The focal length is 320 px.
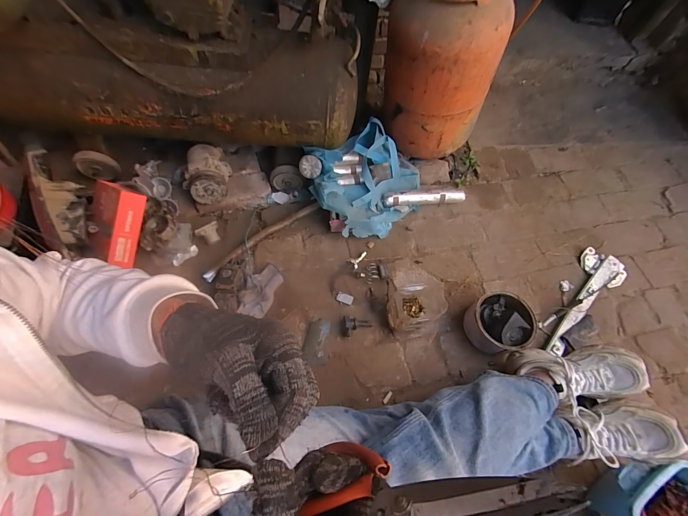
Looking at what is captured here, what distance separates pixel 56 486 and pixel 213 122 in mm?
826

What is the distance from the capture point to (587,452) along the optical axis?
0.607 m

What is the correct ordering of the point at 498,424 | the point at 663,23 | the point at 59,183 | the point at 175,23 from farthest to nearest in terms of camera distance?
the point at 663,23 → the point at 59,183 → the point at 175,23 → the point at 498,424

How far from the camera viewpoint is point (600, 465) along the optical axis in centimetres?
71.7

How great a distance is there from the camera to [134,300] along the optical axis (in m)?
0.287

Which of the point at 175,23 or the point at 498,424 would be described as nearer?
the point at 498,424

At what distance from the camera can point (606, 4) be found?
1.243 m

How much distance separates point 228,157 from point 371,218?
0.548 metres

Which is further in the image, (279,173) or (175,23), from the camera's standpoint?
(279,173)

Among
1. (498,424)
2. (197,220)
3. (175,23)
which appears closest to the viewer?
(498,424)

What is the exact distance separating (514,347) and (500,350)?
0.037 meters

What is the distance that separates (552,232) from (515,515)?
1.061 m

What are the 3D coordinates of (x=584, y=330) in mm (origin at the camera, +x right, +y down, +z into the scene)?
(638, 193, 839)

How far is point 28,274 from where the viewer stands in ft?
0.978

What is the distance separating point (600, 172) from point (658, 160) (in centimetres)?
22.7

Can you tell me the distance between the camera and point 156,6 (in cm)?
65.5

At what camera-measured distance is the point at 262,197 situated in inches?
40.16

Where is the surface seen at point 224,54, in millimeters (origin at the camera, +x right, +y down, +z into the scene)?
(-280, -476, 741)

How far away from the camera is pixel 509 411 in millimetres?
587

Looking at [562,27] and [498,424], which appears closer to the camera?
[498,424]

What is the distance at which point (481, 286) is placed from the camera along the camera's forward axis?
909mm

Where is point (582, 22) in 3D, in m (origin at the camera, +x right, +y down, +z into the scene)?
(0.966, -0.958, 1.284)

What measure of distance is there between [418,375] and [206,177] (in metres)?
0.792
